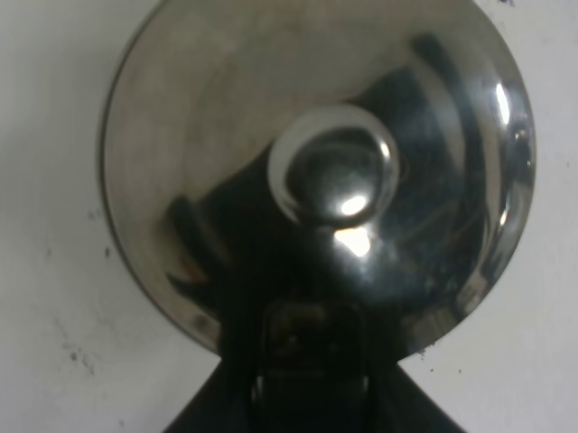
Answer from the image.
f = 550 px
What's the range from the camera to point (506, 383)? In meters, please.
0.184

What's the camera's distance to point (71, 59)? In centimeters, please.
18.7

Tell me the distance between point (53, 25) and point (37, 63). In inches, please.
0.6

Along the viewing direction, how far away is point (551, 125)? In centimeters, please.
19.0

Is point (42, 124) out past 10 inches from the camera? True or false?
false

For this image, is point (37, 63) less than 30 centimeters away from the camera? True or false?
true

